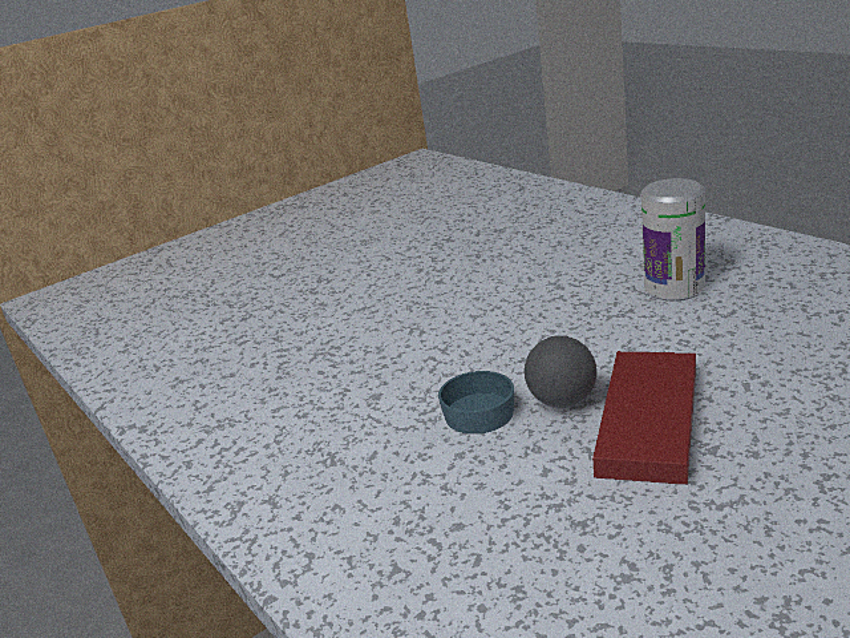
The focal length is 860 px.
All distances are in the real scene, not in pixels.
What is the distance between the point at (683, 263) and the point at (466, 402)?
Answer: 29.3 cm
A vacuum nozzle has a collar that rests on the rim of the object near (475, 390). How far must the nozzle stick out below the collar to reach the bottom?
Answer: 2.2 cm
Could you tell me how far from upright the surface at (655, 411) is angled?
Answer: 90 deg
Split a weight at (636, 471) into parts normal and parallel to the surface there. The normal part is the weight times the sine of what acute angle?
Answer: 0 deg
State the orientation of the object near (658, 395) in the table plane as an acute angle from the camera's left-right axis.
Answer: 72 deg
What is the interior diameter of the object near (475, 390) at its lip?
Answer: 6.6 cm
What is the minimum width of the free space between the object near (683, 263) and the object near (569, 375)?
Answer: 18.6 cm
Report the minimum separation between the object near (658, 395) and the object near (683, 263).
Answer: 14.2 cm
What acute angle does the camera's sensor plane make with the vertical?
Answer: 27 deg
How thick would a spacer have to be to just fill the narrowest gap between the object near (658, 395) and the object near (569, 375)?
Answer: 1.3 cm
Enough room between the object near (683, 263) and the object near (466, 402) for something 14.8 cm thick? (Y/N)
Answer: Y
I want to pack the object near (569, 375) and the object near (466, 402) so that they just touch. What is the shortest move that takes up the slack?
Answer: 1.1 cm
